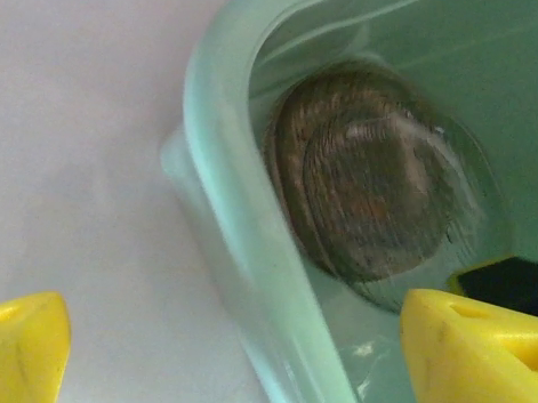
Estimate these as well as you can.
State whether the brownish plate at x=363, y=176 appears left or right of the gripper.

My answer: right.

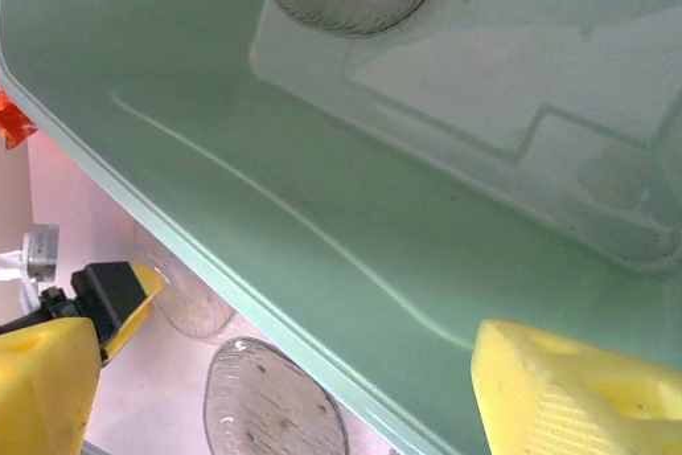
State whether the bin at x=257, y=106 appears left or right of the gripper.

My answer: left.

